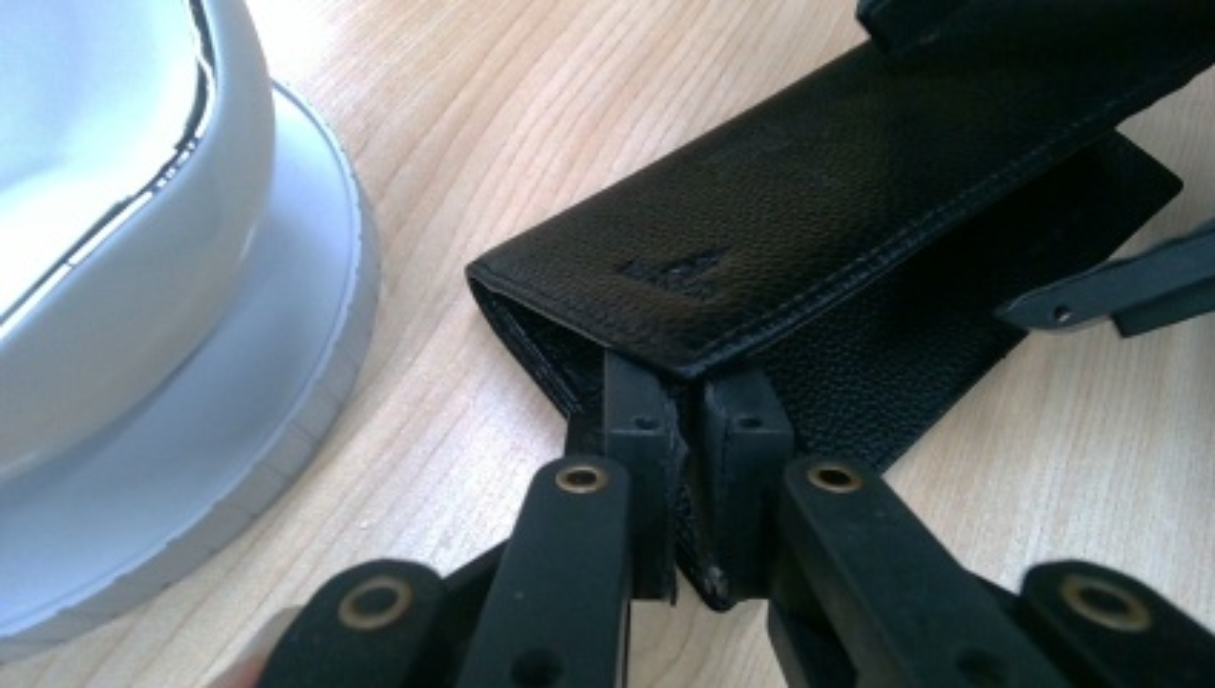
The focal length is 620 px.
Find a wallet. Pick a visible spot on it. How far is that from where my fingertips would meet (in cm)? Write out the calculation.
Where the fingertips would meet: at (661, 385), depth ≈ 11.4 cm
Wallet: at (815, 250), depth ≈ 10.3 cm
Ahead = object depth − fingertip depth = 10.3 − 11.4 = -1.1 cm
Right of the fingertips ≈ 2.5 cm
Down from the fingertips ≈ -2.3 cm
Straight-line distance = √(ahead² + right² + down²) = √((-1.1)² + 2.5² + (-2.3)²) = 3.6 cm
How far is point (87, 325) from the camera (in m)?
0.09
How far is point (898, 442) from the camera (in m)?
0.15
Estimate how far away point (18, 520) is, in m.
0.12
